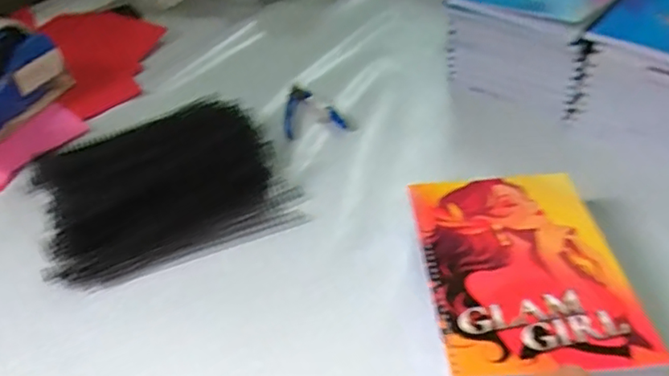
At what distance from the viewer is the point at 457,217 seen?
0.496 meters

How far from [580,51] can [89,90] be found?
1.972 feet

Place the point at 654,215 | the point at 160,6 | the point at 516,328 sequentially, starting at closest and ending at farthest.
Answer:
the point at 516,328 → the point at 654,215 → the point at 160,6

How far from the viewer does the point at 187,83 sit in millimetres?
752

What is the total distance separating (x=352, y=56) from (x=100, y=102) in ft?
1.081

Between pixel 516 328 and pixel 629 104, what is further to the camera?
pixel 629 104

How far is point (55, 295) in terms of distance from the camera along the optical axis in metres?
0.517

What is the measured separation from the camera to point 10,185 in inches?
24.51

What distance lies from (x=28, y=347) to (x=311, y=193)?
0.945ft

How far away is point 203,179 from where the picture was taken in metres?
0.573

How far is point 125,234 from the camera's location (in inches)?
21.19

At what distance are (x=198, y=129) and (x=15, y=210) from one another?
19.5cm

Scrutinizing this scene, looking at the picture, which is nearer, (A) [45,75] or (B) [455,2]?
(B) [455,2]

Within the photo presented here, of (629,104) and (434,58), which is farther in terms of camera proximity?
(434,58)

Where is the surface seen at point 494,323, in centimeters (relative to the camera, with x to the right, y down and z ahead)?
(11.3, 9.6, 41.4)

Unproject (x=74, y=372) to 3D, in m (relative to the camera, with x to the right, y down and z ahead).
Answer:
(-0.206, 0.146, 0.458)

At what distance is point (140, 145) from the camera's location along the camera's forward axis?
1.981ft

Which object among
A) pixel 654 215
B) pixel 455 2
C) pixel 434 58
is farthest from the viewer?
pixel 434 58

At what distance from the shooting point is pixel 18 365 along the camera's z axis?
469 millimetres

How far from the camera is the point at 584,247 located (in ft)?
1.515

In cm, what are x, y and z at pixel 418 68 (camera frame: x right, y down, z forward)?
(11.2, -16.0, 77.8)

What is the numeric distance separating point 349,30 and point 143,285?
1.635 feet

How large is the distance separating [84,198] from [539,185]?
413 mm
